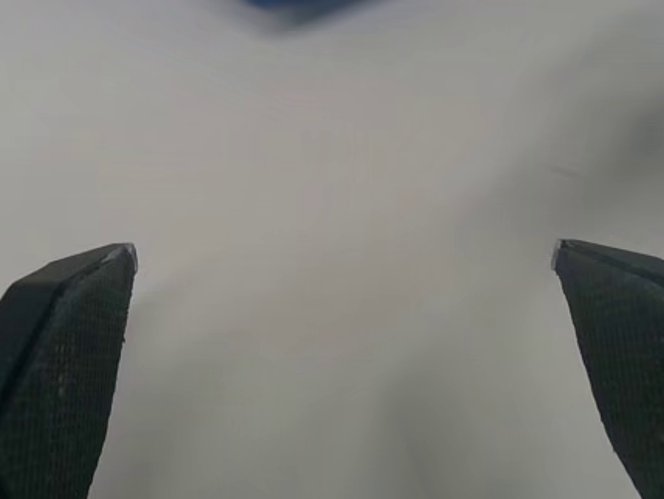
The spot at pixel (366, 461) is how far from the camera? The camera is separated from the spot at pixel (366, 461) by 0.127m.
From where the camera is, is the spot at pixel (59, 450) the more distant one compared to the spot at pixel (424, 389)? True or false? false
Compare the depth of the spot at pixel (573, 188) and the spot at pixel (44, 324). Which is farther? Depth comparison of the spot at pixel (573, 188) and the spot at pixel (44, 324): the farther is the spot at pixel (573, 188).
